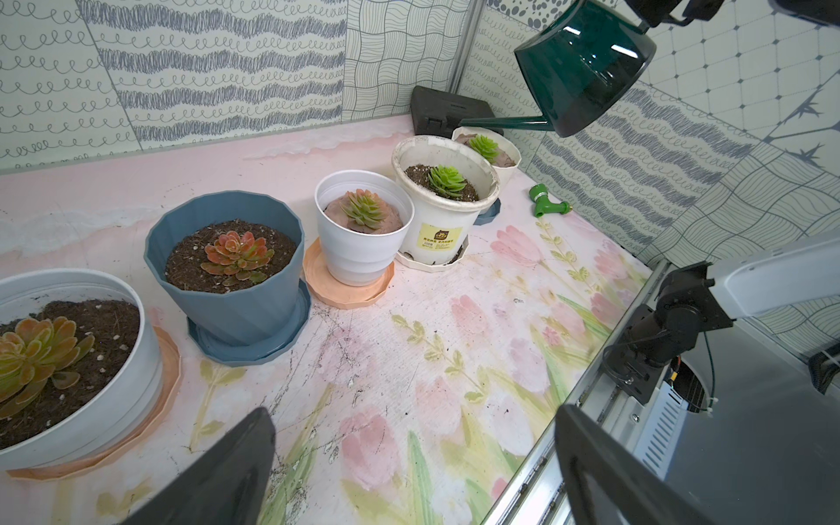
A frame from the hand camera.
### Can you see if the blue saucer near (252, 354) is left of the fingertips?
A. No B. Yes
B

### What's the distance between the gripper's fingertips and the yellow label near (435, 239)?
A. 7.9 inches B. 14.3 inches
B

### Determine if the end effector, advanced 10 inches along its pointing direction, would still be short of the blue saucer near (252, 354).
A. Yes B. No
B

